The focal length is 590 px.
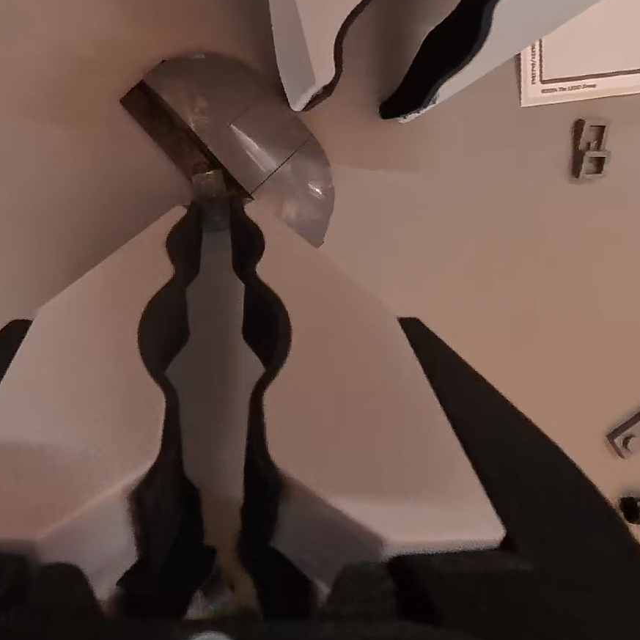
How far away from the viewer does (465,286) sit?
179 mm

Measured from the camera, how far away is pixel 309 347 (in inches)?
3.60

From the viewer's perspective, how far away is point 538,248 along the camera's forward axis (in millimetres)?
182

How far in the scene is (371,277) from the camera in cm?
17.1

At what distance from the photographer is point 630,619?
0.218ft

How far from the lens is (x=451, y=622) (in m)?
0.063

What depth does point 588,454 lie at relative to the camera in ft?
0.650

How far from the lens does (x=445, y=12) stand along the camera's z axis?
16.2 cm
